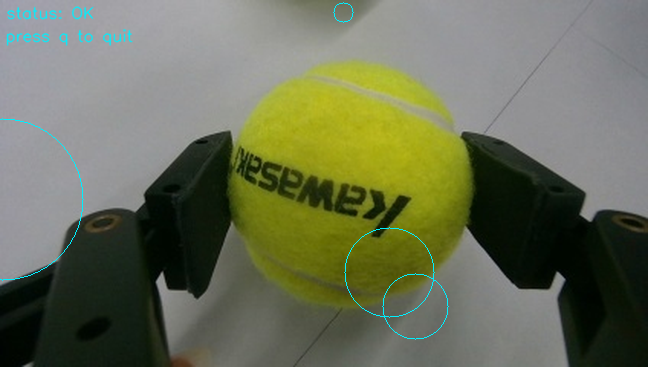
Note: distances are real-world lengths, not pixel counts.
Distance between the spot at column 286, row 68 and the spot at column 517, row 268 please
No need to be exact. 5 inches
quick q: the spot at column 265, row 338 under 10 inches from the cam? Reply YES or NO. YES
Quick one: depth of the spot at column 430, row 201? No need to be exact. 3 inches
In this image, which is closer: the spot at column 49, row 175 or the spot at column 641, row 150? the spot at column 49, row 175
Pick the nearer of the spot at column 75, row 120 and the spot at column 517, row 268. the spot at column 517, row 268
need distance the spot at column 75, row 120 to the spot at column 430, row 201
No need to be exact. 5 inches
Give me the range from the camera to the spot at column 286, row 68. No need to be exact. 6 inches
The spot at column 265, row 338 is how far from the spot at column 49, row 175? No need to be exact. 4 inches
